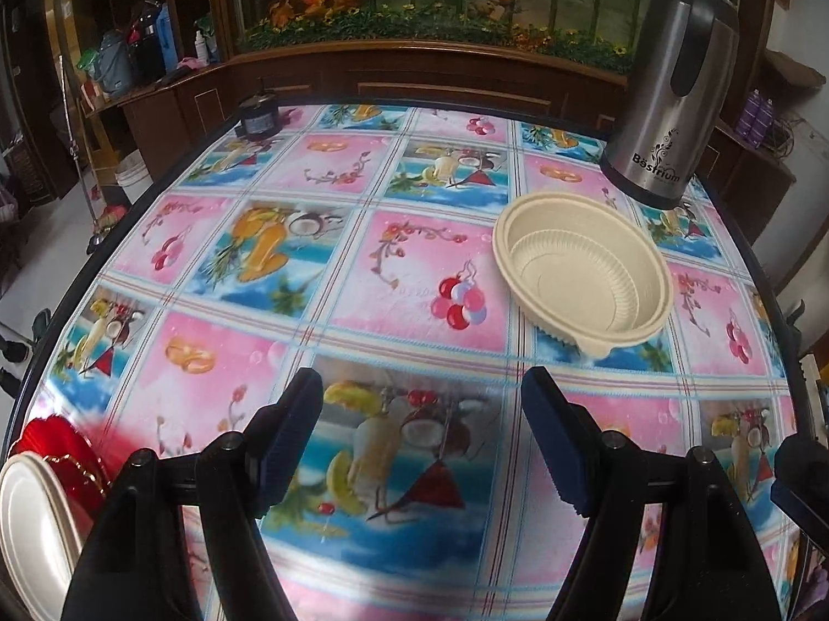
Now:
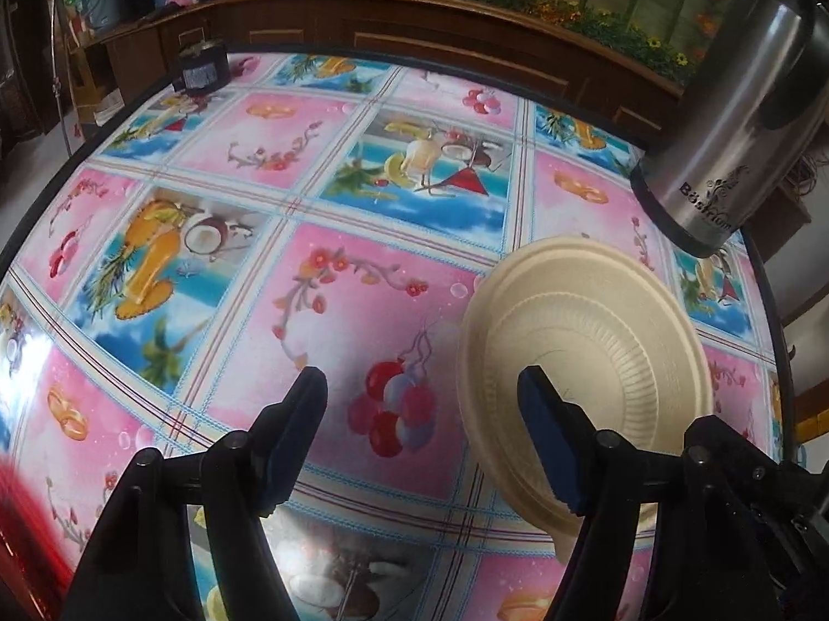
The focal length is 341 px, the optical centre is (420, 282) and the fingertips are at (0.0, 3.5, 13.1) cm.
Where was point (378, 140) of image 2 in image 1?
[413, 160]
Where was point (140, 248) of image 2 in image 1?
[250, 238]
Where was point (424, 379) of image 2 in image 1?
[475, 285]
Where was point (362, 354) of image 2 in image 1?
[433, 276]
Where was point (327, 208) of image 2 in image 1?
[391, 201]
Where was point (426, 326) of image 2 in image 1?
[470, 258]
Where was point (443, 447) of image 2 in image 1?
[495, 321]
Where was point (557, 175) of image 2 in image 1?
[542, 168]
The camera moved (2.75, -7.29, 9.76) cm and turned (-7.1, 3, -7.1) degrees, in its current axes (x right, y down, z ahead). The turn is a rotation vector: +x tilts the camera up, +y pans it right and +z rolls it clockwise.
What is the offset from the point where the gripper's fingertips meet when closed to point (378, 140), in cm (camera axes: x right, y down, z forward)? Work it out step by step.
Match in image 1: (413, 160)
Lens distortion: too large to triangulate
Estimated depth ~ 25.5 cm
Right of the camera ~ -3.4 cm
Down from the camera ~ -11.4 cm
Offset = (right, down, depth) - fingertips = (-3.4, -11.4, 25.5) - (0.0, 3.5, 13.1) = (-3.4, -14.9, 12.4) cm
Is that point where the fingertips would close? no
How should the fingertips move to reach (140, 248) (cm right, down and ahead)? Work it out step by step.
Match in image 1: (250, 238)
Lens distortion: too large to triangulate
Estimated depth ~ 17.4 cm
Right of the camera ~ -19.3 cm
Down from the camera ~ -2.3 cm
Offset = (right, down, depth) - fingertips = (-19.3, -2.3, 17.4) - (0.0, 3.5, 13.1) = (-19.3, -5.8, 4.3) cm
Is that point where the fingertips would close? no
